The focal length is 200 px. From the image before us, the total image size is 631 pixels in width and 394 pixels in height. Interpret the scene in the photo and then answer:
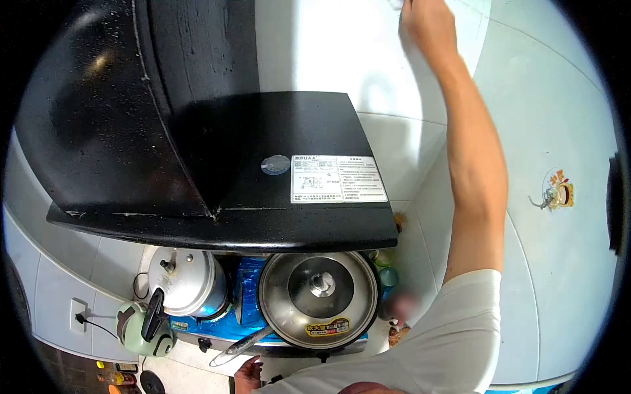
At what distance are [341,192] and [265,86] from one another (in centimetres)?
24.9

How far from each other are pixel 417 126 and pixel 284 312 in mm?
570

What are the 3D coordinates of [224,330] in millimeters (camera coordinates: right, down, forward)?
(-298, 421, 525)

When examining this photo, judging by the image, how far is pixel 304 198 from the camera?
0.174 metres

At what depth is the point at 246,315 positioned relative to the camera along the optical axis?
562 mm

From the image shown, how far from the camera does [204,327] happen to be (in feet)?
1.683

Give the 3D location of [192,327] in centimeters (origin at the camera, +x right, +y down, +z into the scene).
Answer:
(-42.2, 42.8, 50.3)

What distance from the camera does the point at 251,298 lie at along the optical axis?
0.600 metres

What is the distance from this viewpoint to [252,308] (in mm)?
580

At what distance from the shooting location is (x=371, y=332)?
0.636m

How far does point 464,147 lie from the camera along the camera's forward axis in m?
0.199

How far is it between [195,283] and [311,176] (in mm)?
425

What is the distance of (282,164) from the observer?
0.647 ft

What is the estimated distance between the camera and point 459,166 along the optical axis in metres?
0.215

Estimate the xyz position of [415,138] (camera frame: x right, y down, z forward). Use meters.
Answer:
(0.237, -0.154, 0.418)
